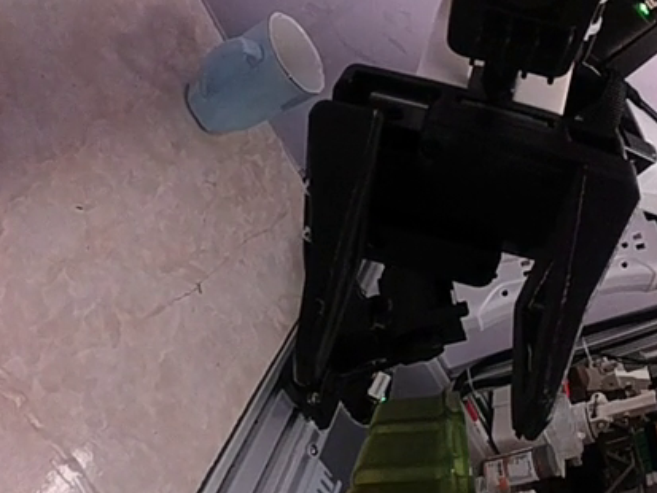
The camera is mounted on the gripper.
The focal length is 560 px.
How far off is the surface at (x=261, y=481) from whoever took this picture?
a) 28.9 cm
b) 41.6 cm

b

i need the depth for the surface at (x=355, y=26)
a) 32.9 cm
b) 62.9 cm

b

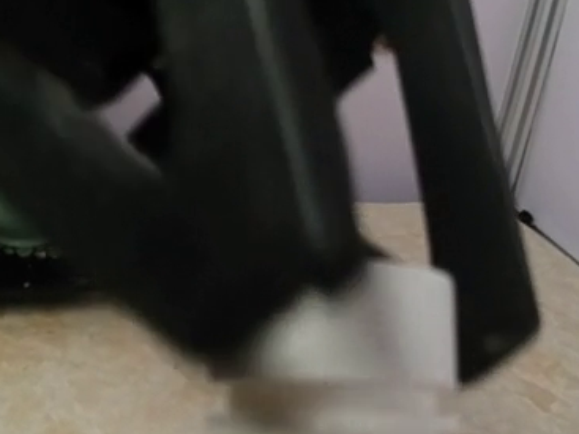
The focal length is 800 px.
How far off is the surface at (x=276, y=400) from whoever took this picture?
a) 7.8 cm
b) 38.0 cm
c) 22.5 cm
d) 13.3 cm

a

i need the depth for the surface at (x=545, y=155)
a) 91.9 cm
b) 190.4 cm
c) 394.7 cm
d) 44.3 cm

a

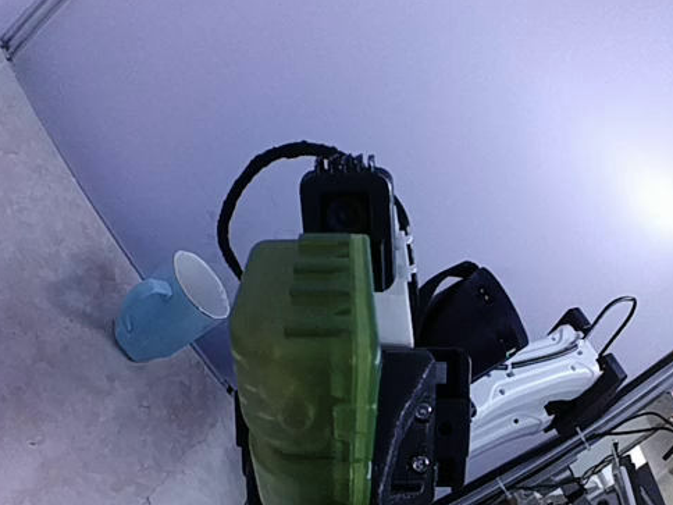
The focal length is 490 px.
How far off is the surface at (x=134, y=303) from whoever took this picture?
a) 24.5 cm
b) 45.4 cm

b

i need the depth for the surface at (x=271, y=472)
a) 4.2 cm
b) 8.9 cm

b

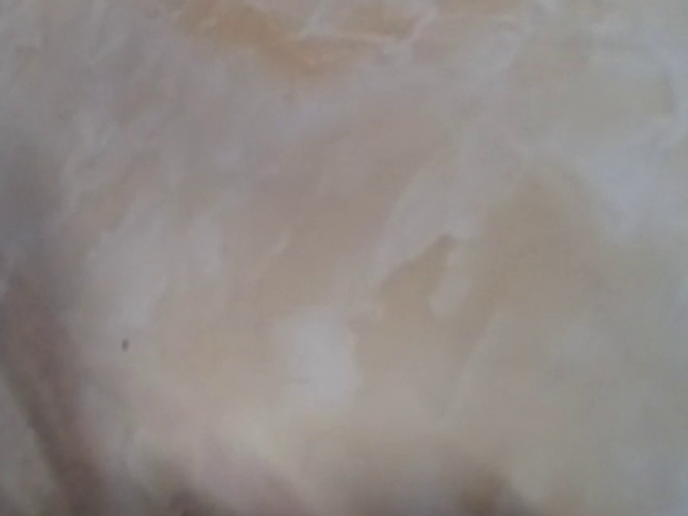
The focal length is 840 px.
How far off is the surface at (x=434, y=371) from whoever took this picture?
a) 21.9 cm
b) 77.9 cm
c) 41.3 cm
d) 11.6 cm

d

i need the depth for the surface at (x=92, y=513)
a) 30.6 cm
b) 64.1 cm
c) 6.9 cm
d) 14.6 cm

d

